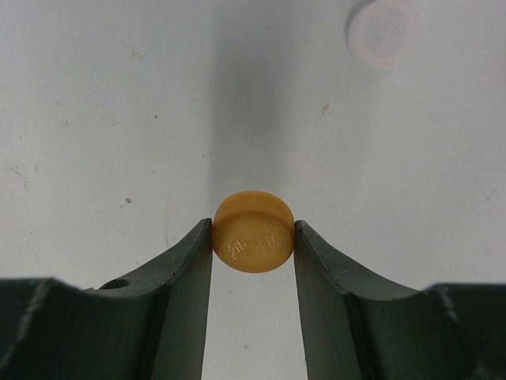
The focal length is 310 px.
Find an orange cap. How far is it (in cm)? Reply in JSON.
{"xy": [254, 229], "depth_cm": 13.4}
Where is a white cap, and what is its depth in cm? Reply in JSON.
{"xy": [383, 32], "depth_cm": 16.0}
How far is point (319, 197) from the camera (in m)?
0.19
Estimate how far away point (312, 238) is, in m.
0.12
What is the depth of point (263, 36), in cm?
16.1
